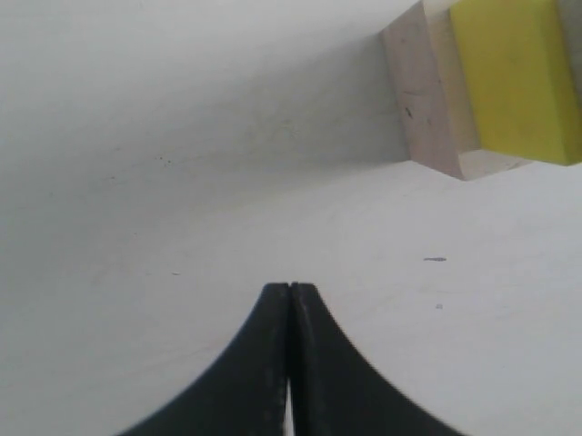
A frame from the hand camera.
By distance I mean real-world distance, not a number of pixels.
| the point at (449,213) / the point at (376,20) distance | 12.3 cm |
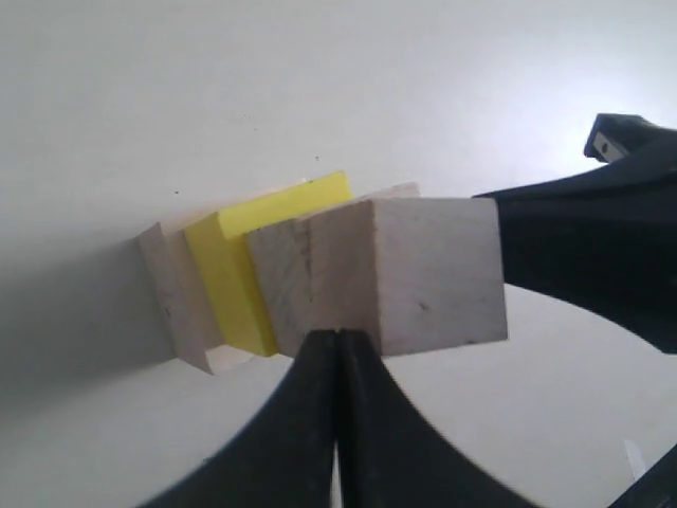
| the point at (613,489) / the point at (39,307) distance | 50.7 cm |
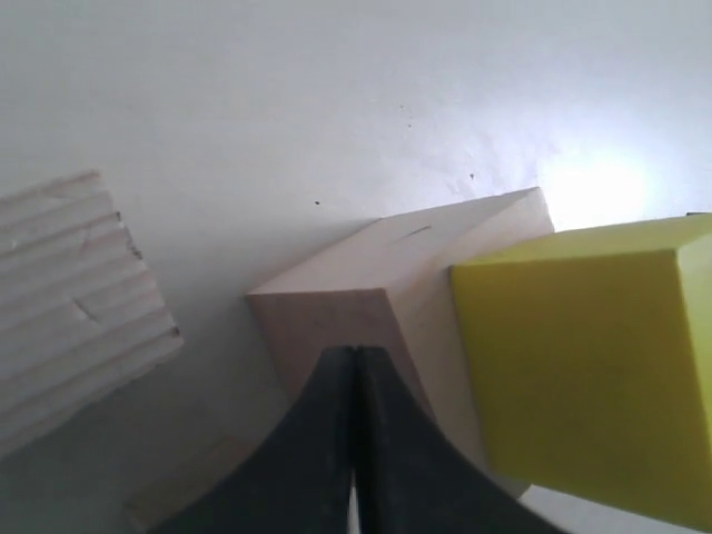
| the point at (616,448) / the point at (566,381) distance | 1.7 cm |
